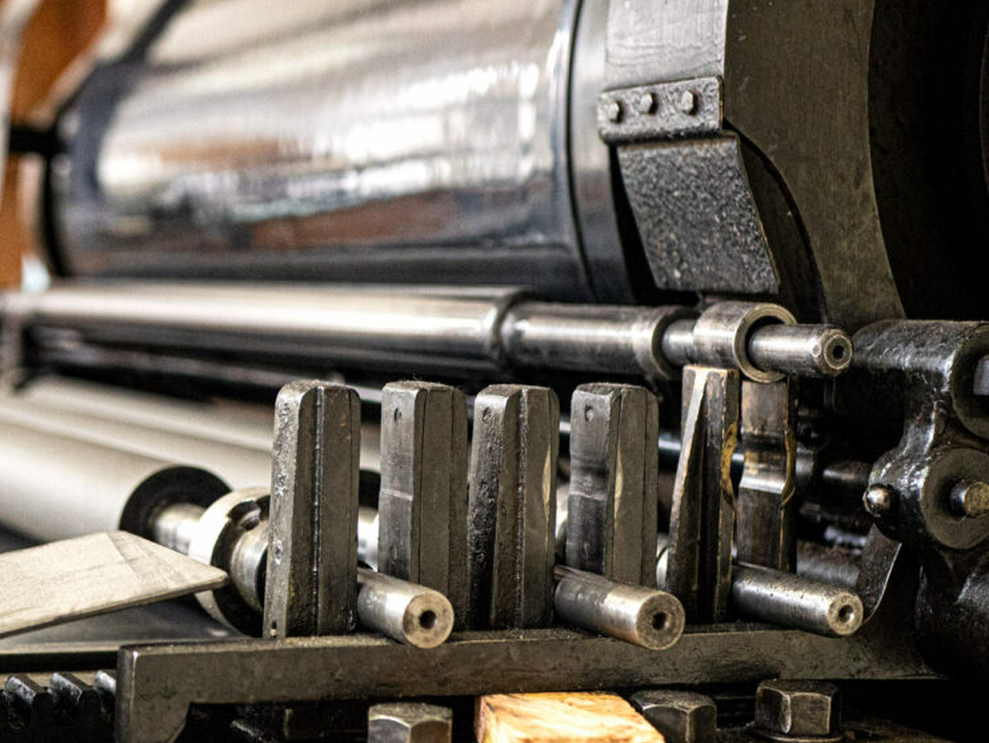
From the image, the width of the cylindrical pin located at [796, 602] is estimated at 0.02 m.
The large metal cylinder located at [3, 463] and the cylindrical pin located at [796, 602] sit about 0.56 m from each other.
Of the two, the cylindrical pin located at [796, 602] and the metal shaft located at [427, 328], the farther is the metal shaft.
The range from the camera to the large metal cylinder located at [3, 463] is 1.38 m.
